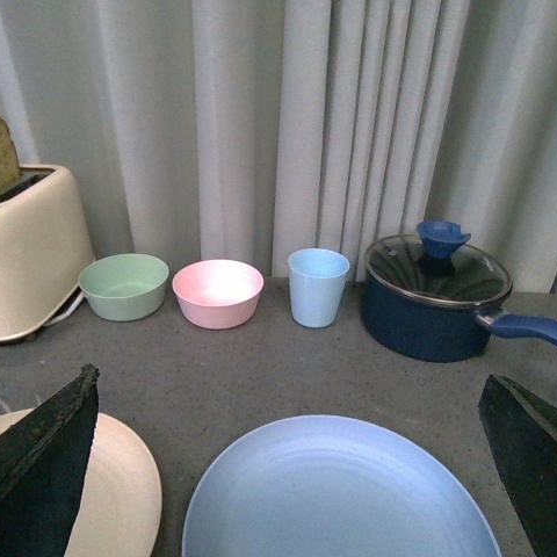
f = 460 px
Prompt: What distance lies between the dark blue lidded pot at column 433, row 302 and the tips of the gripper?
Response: roughly 0.429 m

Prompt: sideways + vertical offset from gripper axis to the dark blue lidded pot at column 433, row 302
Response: 0.187 m to the right / 0.190 m down

